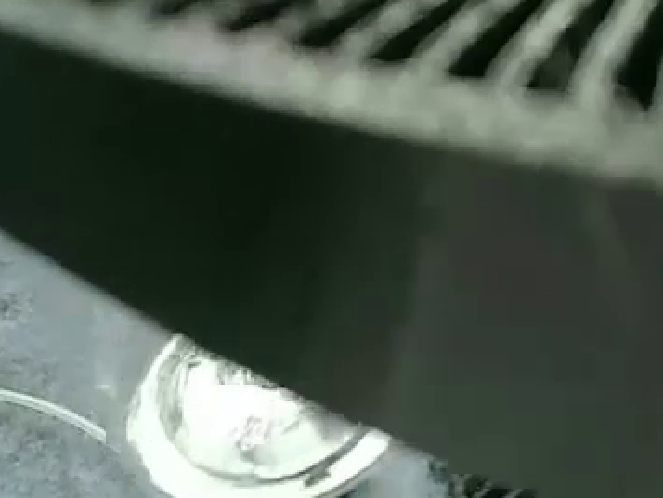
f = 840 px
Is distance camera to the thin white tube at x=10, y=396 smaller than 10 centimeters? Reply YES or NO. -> NO
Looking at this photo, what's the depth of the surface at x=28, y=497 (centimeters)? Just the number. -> 22.3
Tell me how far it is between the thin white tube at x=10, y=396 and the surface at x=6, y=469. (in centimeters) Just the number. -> 2.2
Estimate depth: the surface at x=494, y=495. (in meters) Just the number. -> 0.108
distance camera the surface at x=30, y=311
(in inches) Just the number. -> 10.4
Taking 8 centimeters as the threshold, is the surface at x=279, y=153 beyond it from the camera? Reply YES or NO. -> NO
